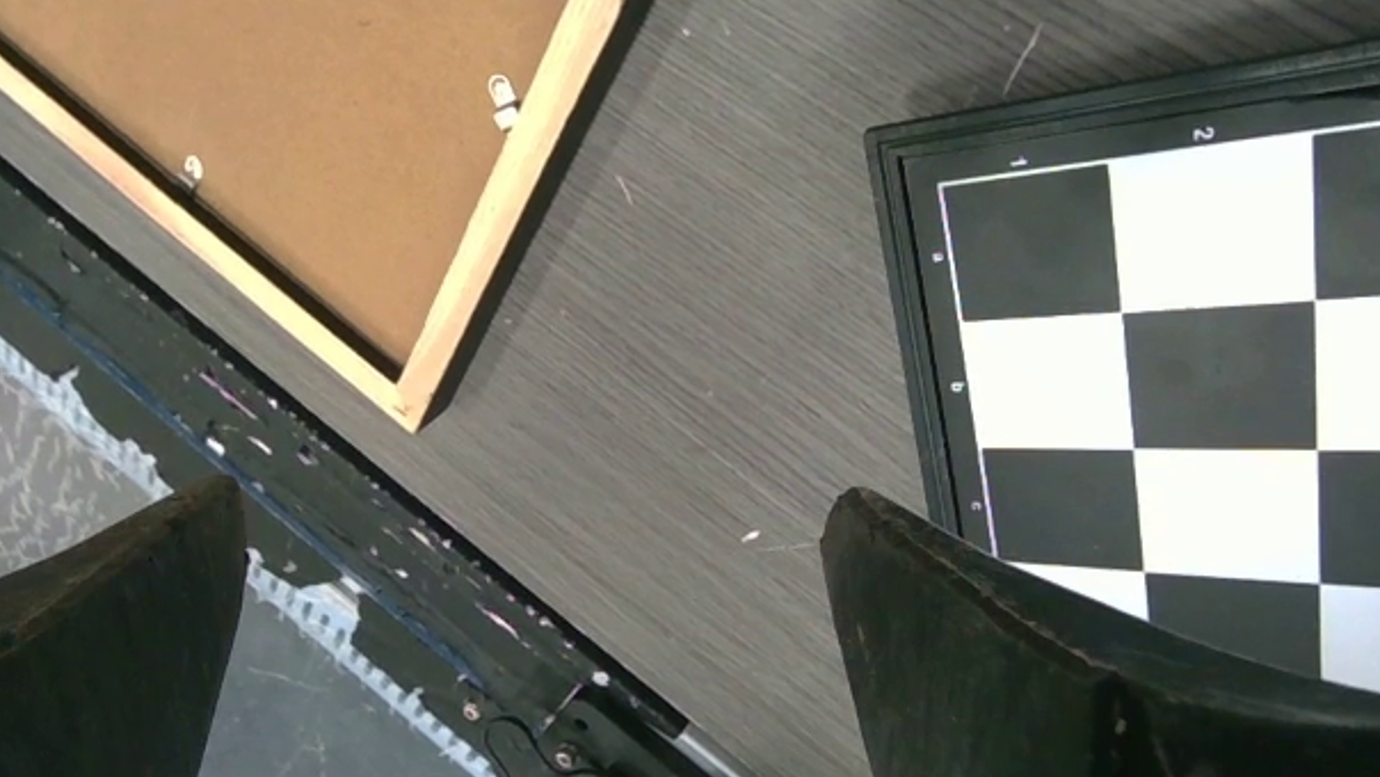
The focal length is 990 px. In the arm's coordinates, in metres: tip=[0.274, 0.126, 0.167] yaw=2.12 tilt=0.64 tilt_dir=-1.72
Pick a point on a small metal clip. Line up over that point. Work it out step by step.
Small metal clip: at (501, 83)
Where the gripper would land: (822, 221)
Offset right in the image ≈ -0.098 m
Offset up in the image ≈ 0.030 m
Image right, in the arm's axes = (cos(yaw), sin(yaw)) = (cos(2.12), sin(2.12)) = (-0.522, 0.853)
Image up, in the arm's axes = (-sin(yaw), cos(yaw)) = (-0.853, -0.522)
Move = offset right · image right + offset up · image up = -0.098 · (-0.522, 0.853) + 0.030 · (-0.853, -0.522) = (0.026, -0.099) m
Target = tip + move = (0.274, 0.126) + (0.026, -0.099) = (0.300, 0.027) m
Length of the move = √(0.026² + (-0.099)²) = 0.102 m
Lined up to begin with (within 0.02 m)? 0.102 ≥ 0.02, so no
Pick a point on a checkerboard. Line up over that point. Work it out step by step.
Checkerboard: at (1239, 380)
Where the gripper would land: (822, 221)
Offset right in the image ≈ 0.102 m
Offset up in the image ≈ -0.014 m
Image right, in the arm's axes = (cos(yaw), sin(yaw)) = (cos(2.12), sin(2.12)) = (-0.522, 0.853)
Image up, in the arm's axes = (-sin(yaw), cos(yaw)) = (-0.853, -0.522)
Move = offset right · image right + offset up · image up = 0.102 · (-0.522, 0.853) + (-0.014) · (-0.853, -0.522) = (-0.041, 0.094) m
Target = tip + move = (0.274, 0.126) + (-0.041, 0.094) = (0.233, 0.220) m
Length of the move = √((-0.041)² + 0.094²) = 0.103 m
Lined up to begin with (within 0.02 m)? 0.103 ≥ 0.02, so no
